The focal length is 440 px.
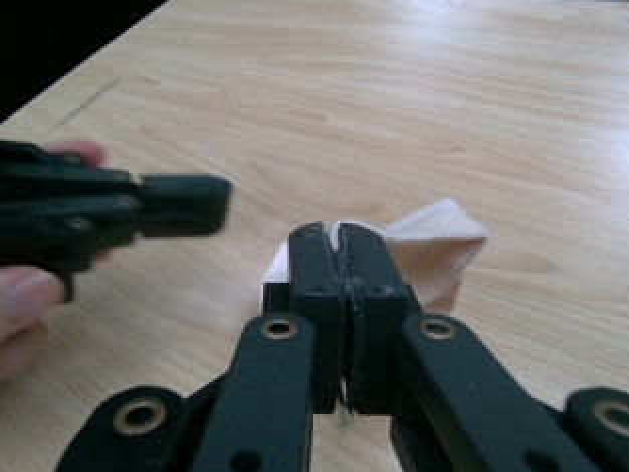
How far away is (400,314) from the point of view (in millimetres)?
67

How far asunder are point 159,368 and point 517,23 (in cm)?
34.7

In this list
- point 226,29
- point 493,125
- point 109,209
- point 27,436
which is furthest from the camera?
point 226,29

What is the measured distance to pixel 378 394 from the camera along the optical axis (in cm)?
7.0

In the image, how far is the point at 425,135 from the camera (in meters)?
0.281

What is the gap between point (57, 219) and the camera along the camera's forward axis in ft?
0.488

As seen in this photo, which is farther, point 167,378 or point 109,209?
point 167,378

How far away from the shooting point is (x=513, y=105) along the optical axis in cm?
28.2

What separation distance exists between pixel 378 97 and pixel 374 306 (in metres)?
0.273

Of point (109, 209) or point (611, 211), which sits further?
point (611, 211)

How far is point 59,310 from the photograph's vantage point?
0.250m

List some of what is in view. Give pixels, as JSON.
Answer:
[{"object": "bunched sock", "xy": [425, 254]}]

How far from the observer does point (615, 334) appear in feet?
0.609

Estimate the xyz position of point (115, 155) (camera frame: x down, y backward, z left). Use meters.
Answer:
(-0.063, -0.334, 0.155)

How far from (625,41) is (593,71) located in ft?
0.126

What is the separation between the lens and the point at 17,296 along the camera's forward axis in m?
0.136

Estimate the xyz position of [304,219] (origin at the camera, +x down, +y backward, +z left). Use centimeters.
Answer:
(-0.9, -25.6, 0.6)

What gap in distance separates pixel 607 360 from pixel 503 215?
0.271 ft
